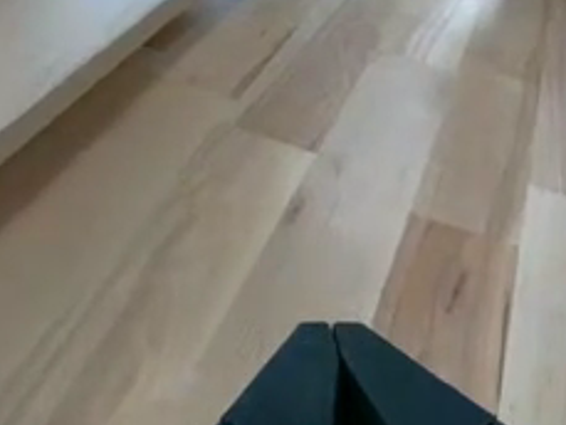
Which is the more faraway one, the surface at (13, 58) or the surface at (238, 72)?
Options: the surface at (238, 72) | the surface at (13, 58)
Answer: the surface at (238, 72)
Which is the more faraway one, the surface at (152, 16) or the surface at (354, 72)?
Options: the surface at (354, 72) | the surface at (152, 16)
Answer: the surface at (354, 72)
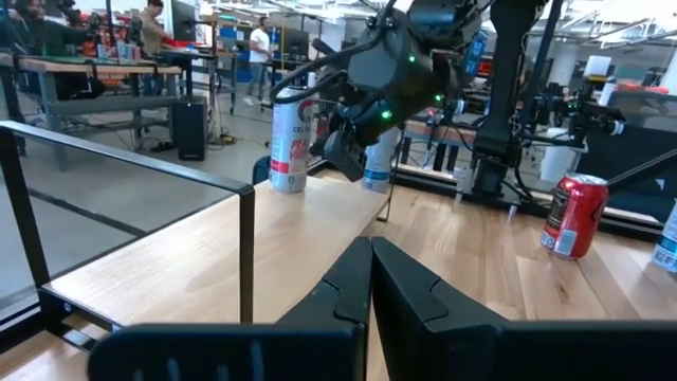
Which is the more faraway one, the surface at (399, 56) or the surface at (408, 205)?
Options: the surface at (408, 205) | the surface at (399, 56)
Answer: the surface at (408, 205)
Which is the more faraway one, the surface at (650, 59) or the surface at (388, 36)?
Options: the surface at (650, 59) | the surface at (388, 36)
Answer: the surface at (650, 59)
